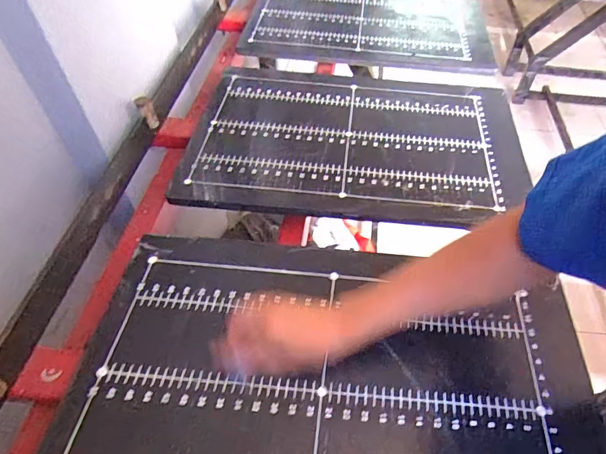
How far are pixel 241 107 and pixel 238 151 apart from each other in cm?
15.4

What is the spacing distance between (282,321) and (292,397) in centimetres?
8.5

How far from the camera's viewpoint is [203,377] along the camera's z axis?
0.478 metres

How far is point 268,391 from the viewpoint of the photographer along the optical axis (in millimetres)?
462

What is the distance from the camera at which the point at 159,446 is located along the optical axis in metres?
0.430

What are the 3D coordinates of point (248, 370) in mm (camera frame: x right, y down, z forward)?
(-62, 166, 473)

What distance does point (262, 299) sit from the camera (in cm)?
54.2

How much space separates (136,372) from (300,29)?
908mm

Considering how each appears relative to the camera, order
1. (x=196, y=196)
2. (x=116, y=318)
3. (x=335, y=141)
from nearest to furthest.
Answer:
1. (x=116, y=318)
2. (x=196, y=196)
3. (x=335, y=141)

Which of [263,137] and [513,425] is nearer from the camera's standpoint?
[513,425]

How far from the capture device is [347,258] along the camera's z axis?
58.9 centimetres

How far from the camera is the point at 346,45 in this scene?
1.015 meters

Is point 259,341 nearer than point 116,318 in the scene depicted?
Yes

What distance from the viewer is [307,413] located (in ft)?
1.450

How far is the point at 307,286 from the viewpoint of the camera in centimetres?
55.7

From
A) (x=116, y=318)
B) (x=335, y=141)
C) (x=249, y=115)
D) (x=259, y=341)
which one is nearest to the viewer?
(x=259, y=341)

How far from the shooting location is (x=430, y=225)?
2.116 ft

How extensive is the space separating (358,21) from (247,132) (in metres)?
0.560

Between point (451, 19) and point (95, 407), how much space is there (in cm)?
119.5

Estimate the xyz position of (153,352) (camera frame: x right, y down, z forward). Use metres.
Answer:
(-0.177, 0.151, 0.506)

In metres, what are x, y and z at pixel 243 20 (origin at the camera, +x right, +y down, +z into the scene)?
(-0.158, -0.564, 1.184)

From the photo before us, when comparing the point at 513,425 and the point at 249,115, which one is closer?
the point at 513,425

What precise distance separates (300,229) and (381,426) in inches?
13.13
